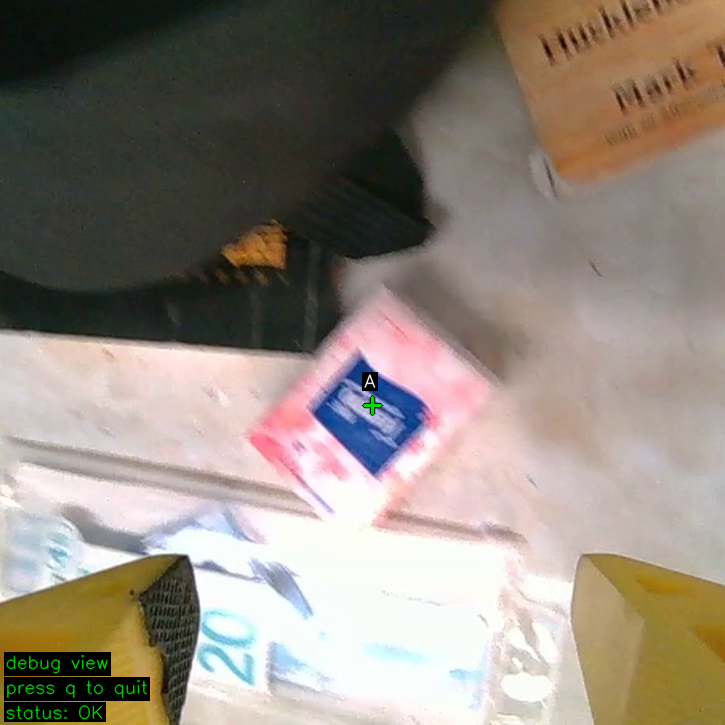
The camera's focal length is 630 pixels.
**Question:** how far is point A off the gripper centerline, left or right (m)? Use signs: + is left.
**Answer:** 0.003

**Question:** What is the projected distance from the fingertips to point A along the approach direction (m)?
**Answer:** 0.111

